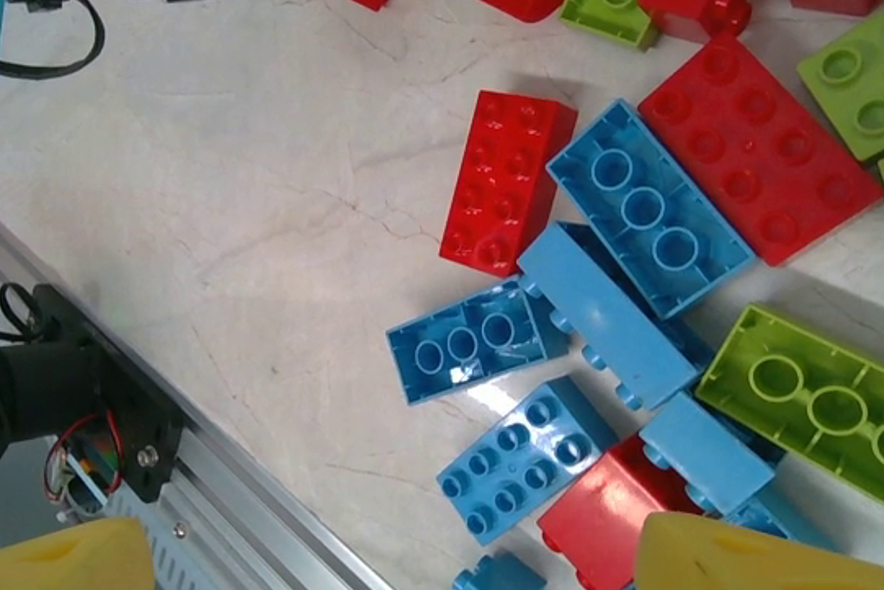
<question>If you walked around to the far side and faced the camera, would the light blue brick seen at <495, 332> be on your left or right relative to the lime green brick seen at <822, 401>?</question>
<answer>right</answer>
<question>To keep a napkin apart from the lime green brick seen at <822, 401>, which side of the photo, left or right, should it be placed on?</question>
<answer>left</answer>
